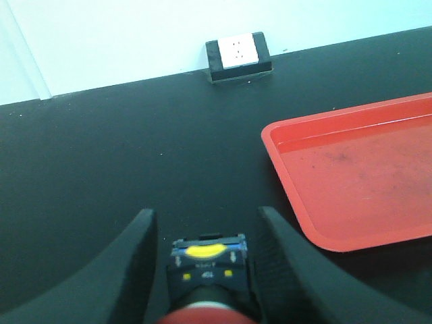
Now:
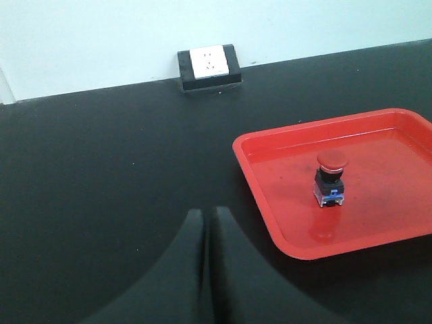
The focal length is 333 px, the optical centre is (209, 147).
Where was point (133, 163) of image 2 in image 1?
[161, 154]
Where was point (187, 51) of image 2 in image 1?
[216, 41]
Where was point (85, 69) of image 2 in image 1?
[115, 63]
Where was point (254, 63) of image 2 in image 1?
[285, 50]
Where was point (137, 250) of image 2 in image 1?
[165, 239]
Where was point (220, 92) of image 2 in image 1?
[249, 82]
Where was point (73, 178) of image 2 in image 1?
[104, 169]
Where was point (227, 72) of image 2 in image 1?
[256, 61]
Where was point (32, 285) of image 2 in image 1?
[64, 272]
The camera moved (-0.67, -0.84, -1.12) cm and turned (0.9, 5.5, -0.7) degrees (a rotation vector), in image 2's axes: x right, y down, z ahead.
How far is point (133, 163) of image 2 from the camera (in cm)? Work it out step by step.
In image 1: (161, 154)
Lens distortion: small
With the camera's turn undone = (161, 154) rotated by (-0.9, -5.5, 0.7) degrees = (128, 159)
Parallax in x = 128 - 133 = -5 px, too small to triangulate
Depth by eye ≈ 58.6 cm
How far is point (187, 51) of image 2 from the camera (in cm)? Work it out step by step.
In image 1: (216, 41)
Lens distortion: small
With the camera's turn undone = (216, 41) rotated by (-0.9, -5.5, 0.7) degrees = (185, 46)
Parallax in y = 46 - 51 = -5 px, too small to triangulate
Depth by eye ≈ 82.9 cm
